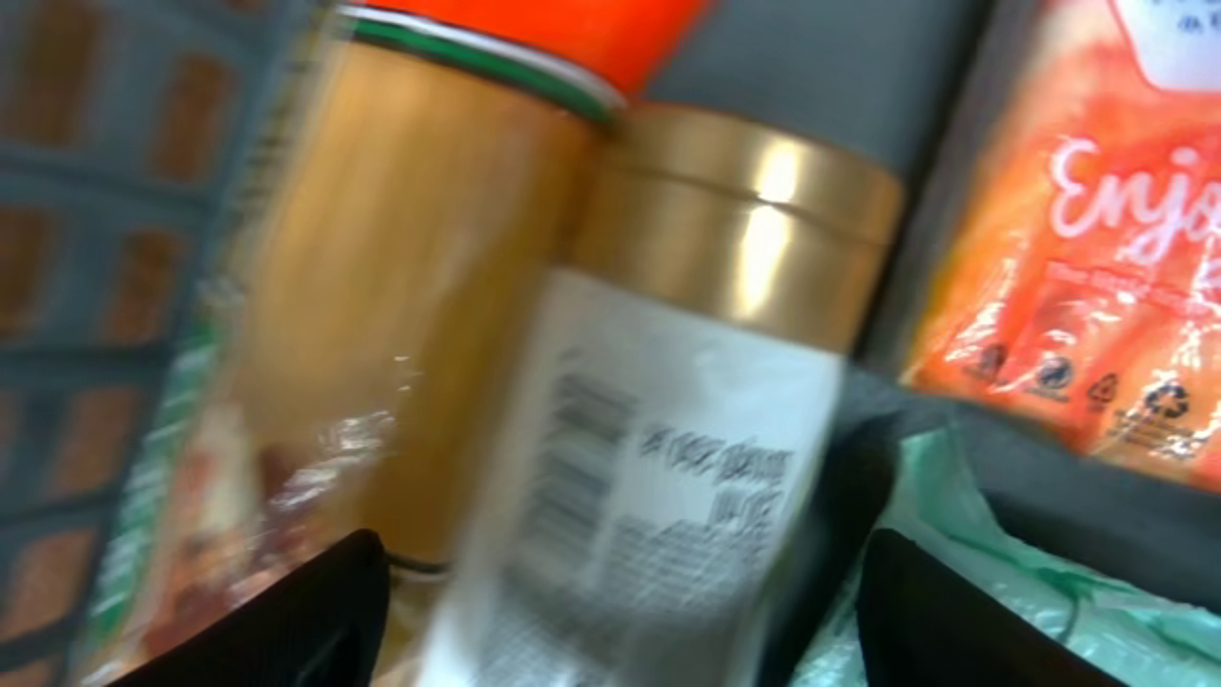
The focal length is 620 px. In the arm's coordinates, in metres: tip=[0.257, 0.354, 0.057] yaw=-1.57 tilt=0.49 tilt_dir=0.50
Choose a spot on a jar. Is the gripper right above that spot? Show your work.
Jar: pixel (670, 382)
Spot straight below the gripper: (606, 564)
Gap right in the image ≈ 0.011 m
Gap up in the image ≈ 0.029 m
Image right, in the arm's axes = (cos(yaw), sin(yaw)) = (cos(-1.57), sin(-1.57)) = (0.001, -1.000)
Image up, in the arm's axes = (-sin(yaw), cos(yaw)) = (1.000, 0.001)
Move = gap right * image right + gap up * image up = 0.011 * (0.001, -1.000) + 0.029 * (1.000, 0.001) = (0.029, -0.011) m
Target = tip + move = (0.257, 0.354) + (0.029, -0.011) = (0.286, 0.343) m
Distance to move = sqrt(0.029^2 + (-0.011)^2) = 0.031 m
Lined up (within 0.02 m)? 0.031 >= 0.02, so no
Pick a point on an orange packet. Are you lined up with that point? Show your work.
Orange packet: pixel (1086, 210)
Spot straight below the gripper: (606, 564)
Gap right in the image ≈ 0.065 m
Gap up in the image ≈ 0.053 m
Image right, in the arm's axes = (cos(yaw), sin(yaw)) = (cos(-1.57), sin(-1.57)) = (0.001, -1.000)
Image up, in the arm's axes = (-sin(yaw), cos(yaw)) = (1.000, 0.001)
Move = gap right * image right + gap up * image up = 0.065 * (0.001, -1.000) + 0.053 * (1.000, 0.001) = (0.053, -0.065) m
Target = tip + move = (0.257, 0.354) + (0.053, -0.065) = (0.310, 0.289) m
Distance to move = sqrt(0.053^2 + (-0.065)^2) = 0.084 m
Lined up (within 0.02 m)? 0.084 >= 0.02, so no
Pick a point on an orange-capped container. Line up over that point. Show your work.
Orange-capped container: pixel (516, 31)
Spot straight below the gripper: (606, 564)
Gap right in the image ≈ -0.014 m
Gap up in the image ≈ 0.080 m
Image right, in the arm's axes = (cos(yaw), sin(yaw)) = (cos(-1.57), sin(-1.57)) = (0.001, -1.000)
Image up, in the arm's axes = (-sin(yaw), cos(yaw)) = (1.000, 0.001)
Move = gap right * image right + gap up * image up = -0.014 * (0.001, -1.000) + 0.080 * (1.000, 0.001) = (0.080, 0.014) m
Target = tip + move = (0.257, 0.354) + (0.080, 0.014) = (0.337, 0.368) m
Distance to move = sqrt(0.080^2 + 0.014^2) = 0.081 m
Lined up already (within 0.02 m)? 0.081 >= 0.02, so no
